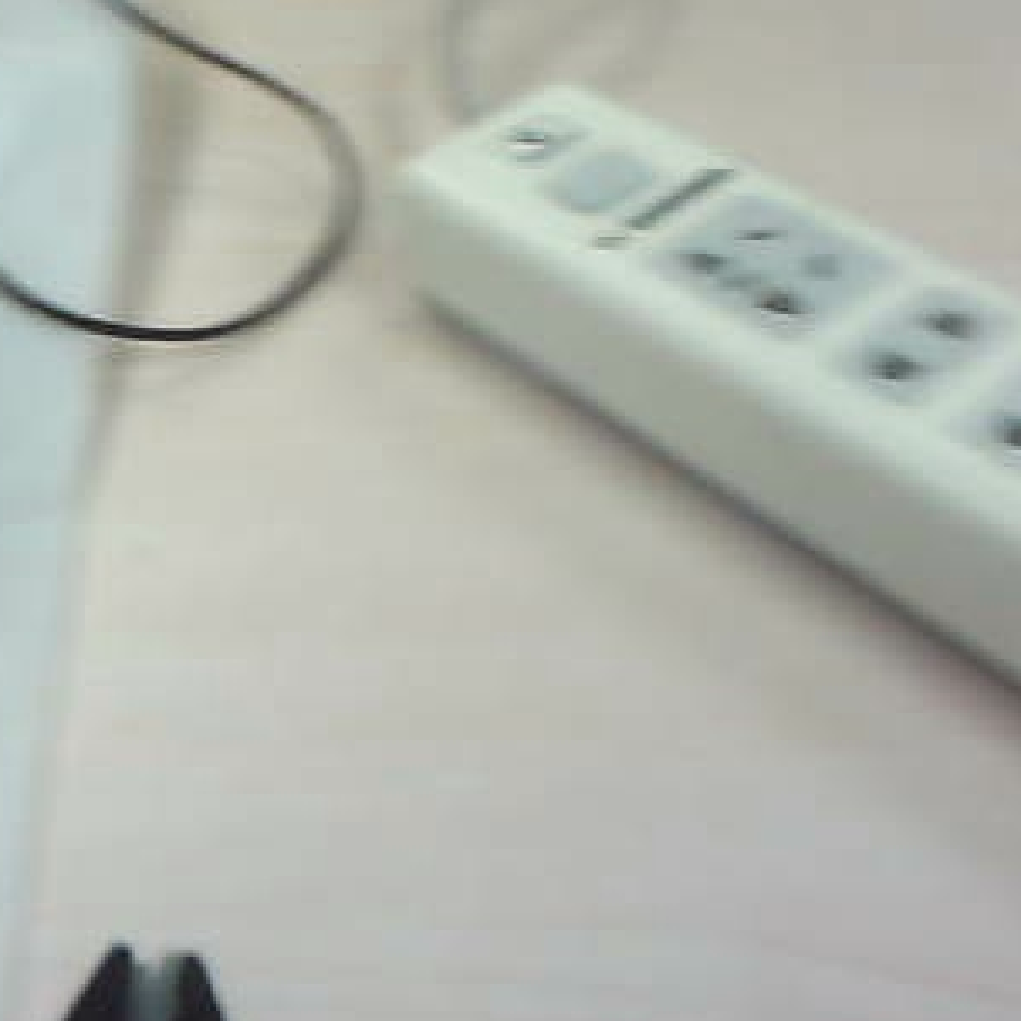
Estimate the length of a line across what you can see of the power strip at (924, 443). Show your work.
True size ≈ 5.7 cm
Edges: (845, 566), (1016, 302)
Size in pixels = √((1016 − 845)² + (566 − 302)²) = 315 px
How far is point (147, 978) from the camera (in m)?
0.219
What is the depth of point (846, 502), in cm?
25.8
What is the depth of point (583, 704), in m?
0.254
